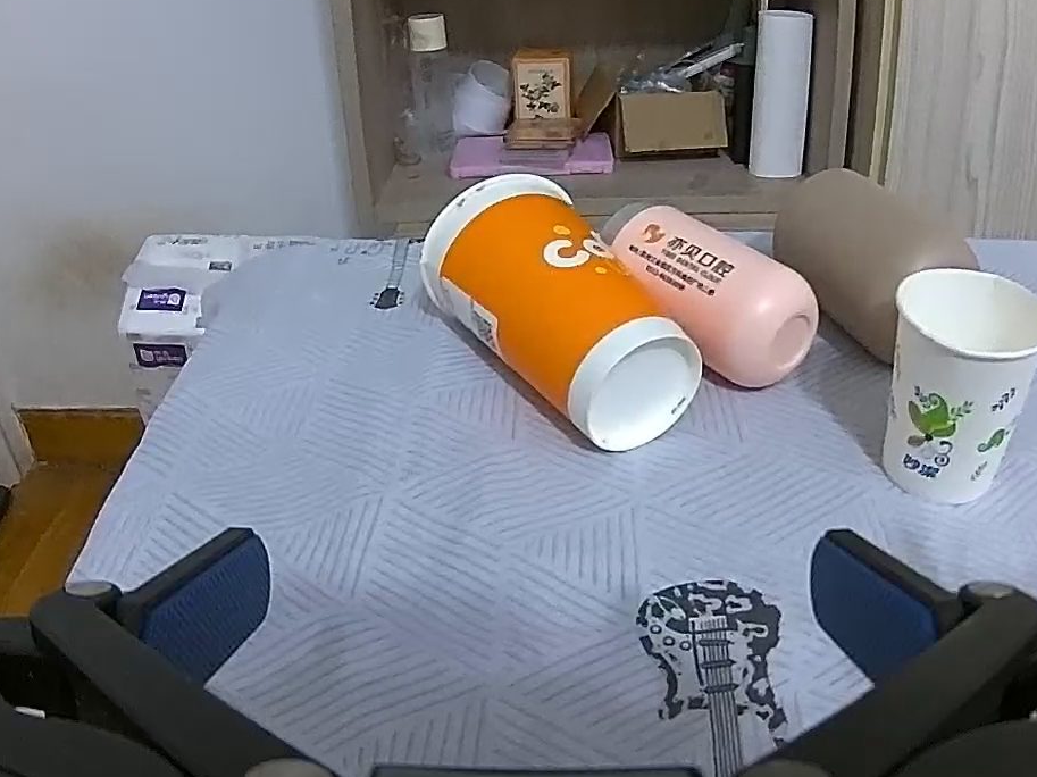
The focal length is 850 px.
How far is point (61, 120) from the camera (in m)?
1.143
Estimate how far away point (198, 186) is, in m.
1.203
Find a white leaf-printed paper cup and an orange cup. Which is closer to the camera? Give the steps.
White leaf-printed paper cup: pixel (1003, 322), depth ≈ 31.6 cm
Orange cup: pixel (510, 260), depth ≈ 38.4 cm
Comparison: 31.6 < 38.4
Answer: white leaf-printed paper cup
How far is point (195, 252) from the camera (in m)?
1.022
